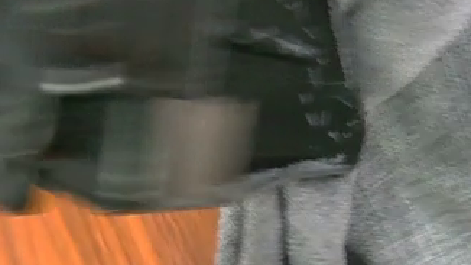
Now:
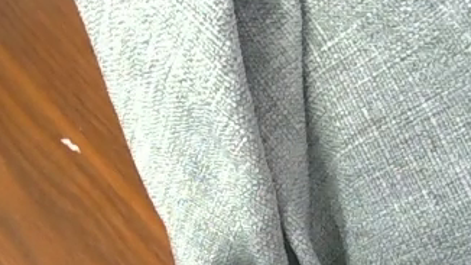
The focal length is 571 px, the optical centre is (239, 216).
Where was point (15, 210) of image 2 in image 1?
out of view
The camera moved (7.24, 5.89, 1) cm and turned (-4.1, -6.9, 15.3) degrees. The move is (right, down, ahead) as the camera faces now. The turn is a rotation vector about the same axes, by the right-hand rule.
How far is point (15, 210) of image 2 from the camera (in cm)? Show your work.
In image 1: out of view, so can't triangulate
Depth ≈ 22.4 cm
